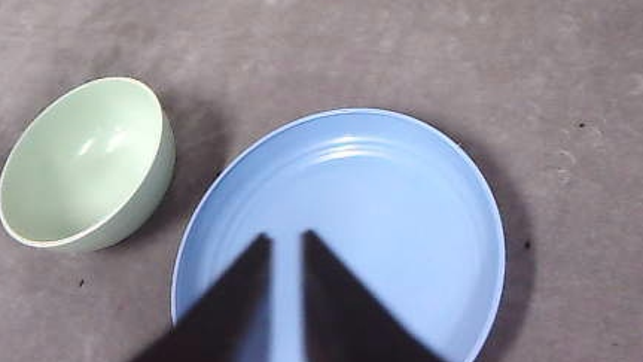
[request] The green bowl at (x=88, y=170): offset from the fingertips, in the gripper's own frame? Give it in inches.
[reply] 6.1 in to the left, 7.0 in down and 14.6 in forward.
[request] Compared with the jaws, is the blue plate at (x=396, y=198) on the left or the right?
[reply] Right.
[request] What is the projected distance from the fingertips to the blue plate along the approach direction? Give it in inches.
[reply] ~10.0 in.
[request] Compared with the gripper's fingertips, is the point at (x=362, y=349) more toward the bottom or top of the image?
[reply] Bottom.
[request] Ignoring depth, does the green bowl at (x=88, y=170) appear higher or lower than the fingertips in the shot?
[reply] Higher.
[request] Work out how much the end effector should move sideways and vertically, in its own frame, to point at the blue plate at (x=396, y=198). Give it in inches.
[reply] 2.7 in to the right and 5.3 in down.
